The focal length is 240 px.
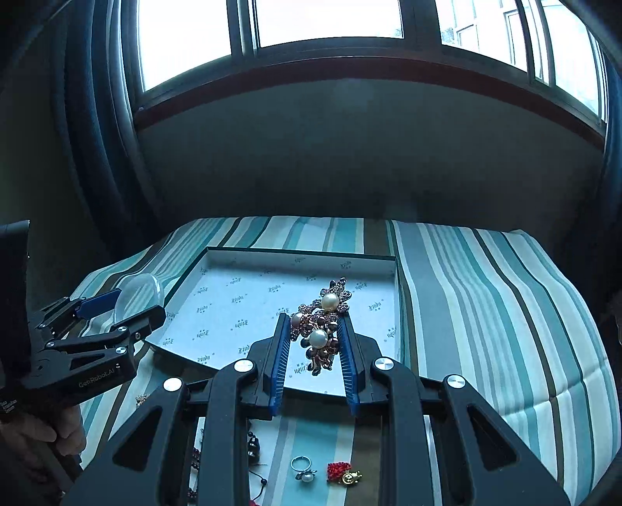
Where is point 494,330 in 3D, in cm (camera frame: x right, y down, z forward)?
(25.0, 9.6, 24.7)

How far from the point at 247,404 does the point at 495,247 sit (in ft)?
1.82

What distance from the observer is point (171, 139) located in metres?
0.67

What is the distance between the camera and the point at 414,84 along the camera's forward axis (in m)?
0.47

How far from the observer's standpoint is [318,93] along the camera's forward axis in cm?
54.4

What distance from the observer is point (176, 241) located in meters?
0.54

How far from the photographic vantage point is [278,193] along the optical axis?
76.6cm

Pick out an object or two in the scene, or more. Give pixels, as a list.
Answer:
- red charm (342, 471)
- bangle (140, 292)
- pearl ring (303, 467)

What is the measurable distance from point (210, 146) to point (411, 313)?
2.510 feet

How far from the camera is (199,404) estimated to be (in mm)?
62

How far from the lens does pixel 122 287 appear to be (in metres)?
0.18

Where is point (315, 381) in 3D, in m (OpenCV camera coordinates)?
(0.002, 0.132, 0.237)

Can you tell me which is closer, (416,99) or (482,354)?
(482,354)

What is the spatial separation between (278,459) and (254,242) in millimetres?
399

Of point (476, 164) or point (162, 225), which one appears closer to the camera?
point (476, 164)

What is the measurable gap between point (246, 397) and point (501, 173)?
34.81 inches

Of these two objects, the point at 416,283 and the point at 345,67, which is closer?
the point at 416,283

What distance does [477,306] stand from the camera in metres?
0.29
